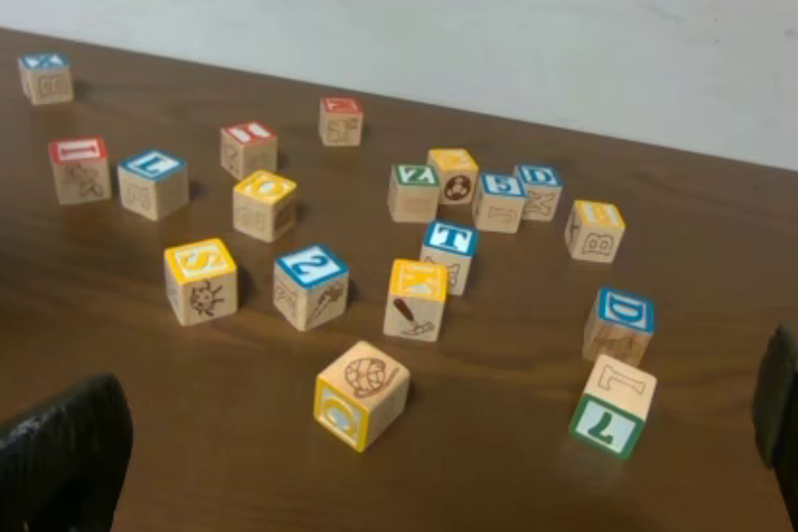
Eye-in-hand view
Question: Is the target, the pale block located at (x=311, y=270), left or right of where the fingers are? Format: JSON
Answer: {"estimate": "left"}

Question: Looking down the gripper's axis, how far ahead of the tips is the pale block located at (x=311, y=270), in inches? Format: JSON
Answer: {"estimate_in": 8.3}

